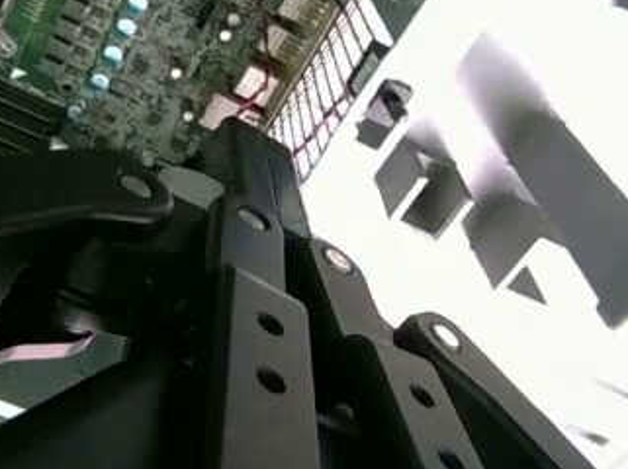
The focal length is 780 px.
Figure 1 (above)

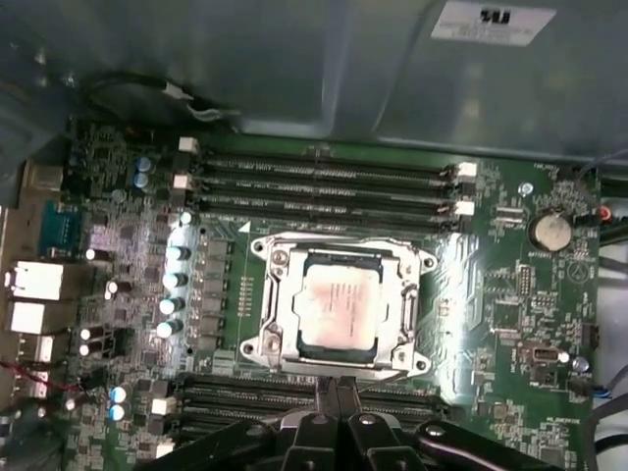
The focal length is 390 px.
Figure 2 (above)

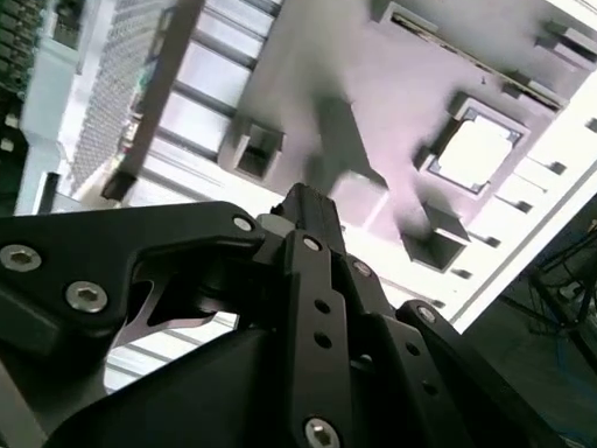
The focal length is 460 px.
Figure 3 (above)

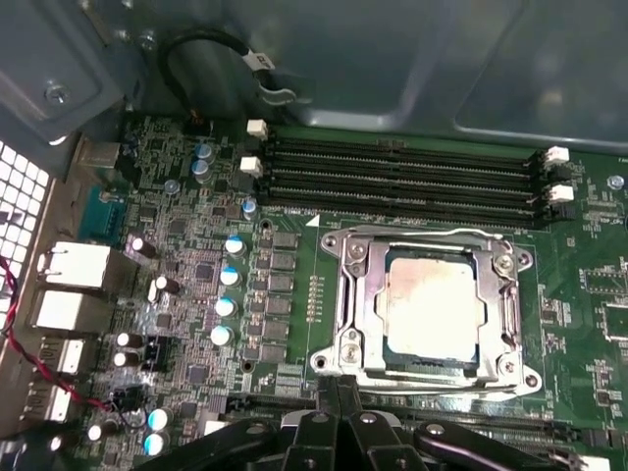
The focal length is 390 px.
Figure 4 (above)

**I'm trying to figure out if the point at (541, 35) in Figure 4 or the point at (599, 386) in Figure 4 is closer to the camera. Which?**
The point at (541, 35) in Figure 4.

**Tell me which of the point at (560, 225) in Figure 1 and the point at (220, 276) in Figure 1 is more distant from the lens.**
The point at (560, 225) in Figure 1.

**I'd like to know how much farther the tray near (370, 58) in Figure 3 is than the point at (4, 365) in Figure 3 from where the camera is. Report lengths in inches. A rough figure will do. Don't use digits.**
Eleven inches.

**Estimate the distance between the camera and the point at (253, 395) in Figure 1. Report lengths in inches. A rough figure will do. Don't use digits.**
Three inches.

